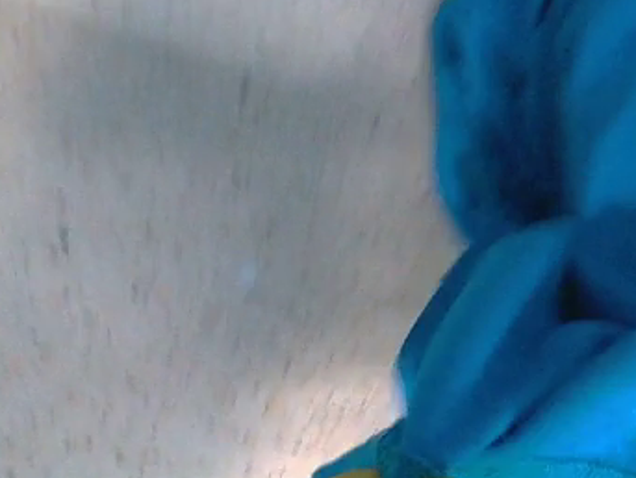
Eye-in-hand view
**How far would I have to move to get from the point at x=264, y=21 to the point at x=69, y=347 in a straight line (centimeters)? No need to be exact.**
14

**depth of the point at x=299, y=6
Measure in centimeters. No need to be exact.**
29

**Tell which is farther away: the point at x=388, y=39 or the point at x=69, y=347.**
point at x=388, y=39

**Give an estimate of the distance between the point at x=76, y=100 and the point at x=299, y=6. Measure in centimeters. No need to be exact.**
9

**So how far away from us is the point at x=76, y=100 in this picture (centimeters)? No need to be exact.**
25

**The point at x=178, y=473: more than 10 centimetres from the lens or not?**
yes

